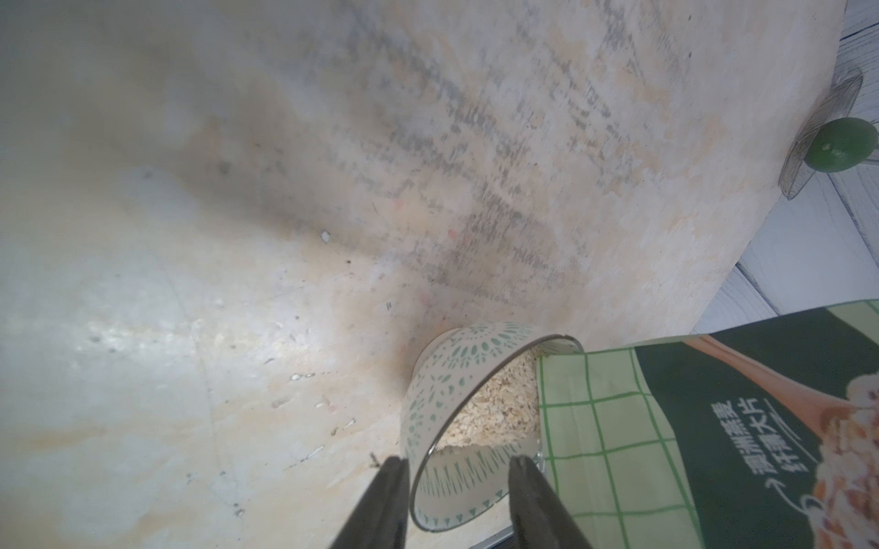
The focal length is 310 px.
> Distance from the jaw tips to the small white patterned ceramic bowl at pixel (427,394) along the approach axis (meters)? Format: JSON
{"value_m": 0.038}
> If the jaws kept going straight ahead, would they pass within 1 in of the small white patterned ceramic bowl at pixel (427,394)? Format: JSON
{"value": true}
